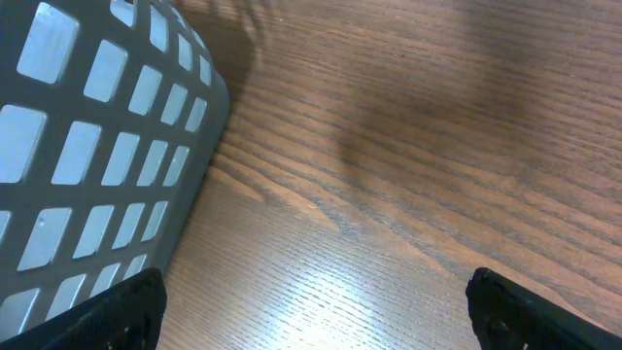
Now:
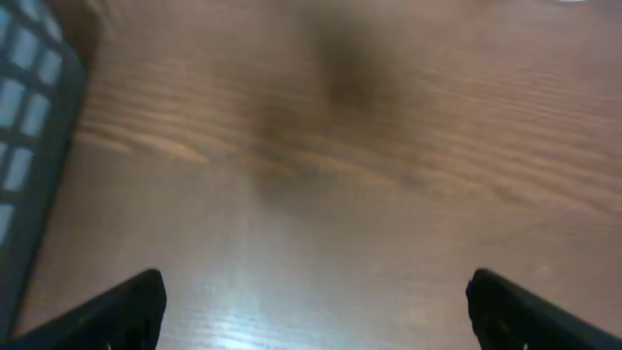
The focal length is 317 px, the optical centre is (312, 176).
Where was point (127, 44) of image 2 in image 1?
[275, 75]
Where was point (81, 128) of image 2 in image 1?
[217, 164]
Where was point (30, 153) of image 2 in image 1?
[168, 202]
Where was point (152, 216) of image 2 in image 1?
[270, 275]
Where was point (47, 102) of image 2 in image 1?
[189, 151]
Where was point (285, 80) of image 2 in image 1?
[455, 141]
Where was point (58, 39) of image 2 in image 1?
[208, 82]
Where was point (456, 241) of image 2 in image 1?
out of view
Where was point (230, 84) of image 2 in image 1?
[382, 137]
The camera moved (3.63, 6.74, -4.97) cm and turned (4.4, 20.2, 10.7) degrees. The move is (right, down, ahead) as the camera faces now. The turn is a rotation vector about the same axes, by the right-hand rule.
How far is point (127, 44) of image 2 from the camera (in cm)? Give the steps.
Match in image 1: (275, 75)
Lens distortion: small
Corrected for the turn = (275, 75) rotated by (-4.4, -20.2, -10.7) degrees = (136, 111)
Parallax in y = 111 − 44 = 67 px
Pixels from centre = 111 − 176 = -65 px
Depth = (focal length × move down − pixels from centre × move ahead) ÷ parallax = (317 × 6.74 − (-65) × (-4.97)) ÷ 67 = (2136.58 − 323.05) ÷ 67 = 1813.53 ÷ 67 = 27.1 cm
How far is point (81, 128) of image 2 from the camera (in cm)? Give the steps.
Match in image 1: (217, 164)
Lens distortion: small
Corrected for the turn = (217, 164) rotated by (-4.4, -20.2, -10.7) degrees = (76, 222)
Parallax in y = 222 − 128 = 94 px
Pixels from centre = 222 − 176 = 46 px
Depth = (focal length × move down − pixels from centre × move ahead) ÷ parallax = (317 × 6.74 − 46 × (-4.97)) ÷ 94 = (2136.58 − (-228.62)) ÷ 94 = 2365.2 ÷ 94 = 25.2 cm
